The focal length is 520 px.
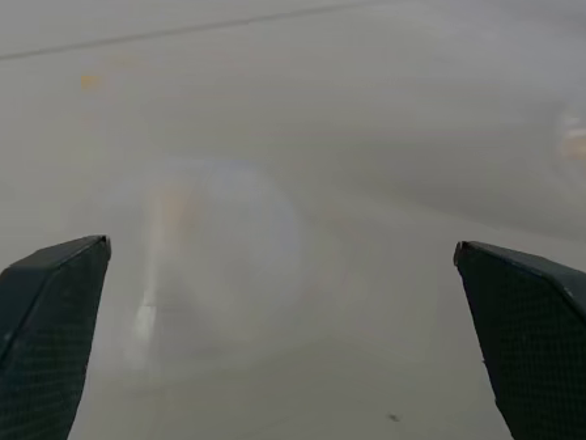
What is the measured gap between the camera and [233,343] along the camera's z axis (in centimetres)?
14.2

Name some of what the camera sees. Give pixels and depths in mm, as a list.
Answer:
- funnel [202,258]: 164 mm

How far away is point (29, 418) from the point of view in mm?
62

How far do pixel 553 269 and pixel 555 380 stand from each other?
16mm

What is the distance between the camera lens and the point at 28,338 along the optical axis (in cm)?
6.1

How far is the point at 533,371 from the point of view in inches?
3.13

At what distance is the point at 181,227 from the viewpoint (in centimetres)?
17.2

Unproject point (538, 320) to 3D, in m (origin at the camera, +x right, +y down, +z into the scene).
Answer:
(0.035, 0.015, 0.077)

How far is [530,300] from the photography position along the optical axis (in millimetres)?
79

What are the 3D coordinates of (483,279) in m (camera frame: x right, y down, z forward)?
(0.033, 0.011, 0.094)

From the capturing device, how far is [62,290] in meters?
0.071

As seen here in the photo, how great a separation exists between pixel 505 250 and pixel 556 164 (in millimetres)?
149

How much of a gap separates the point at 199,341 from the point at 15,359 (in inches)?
3.38

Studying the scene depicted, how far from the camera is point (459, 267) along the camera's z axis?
0.339 feet
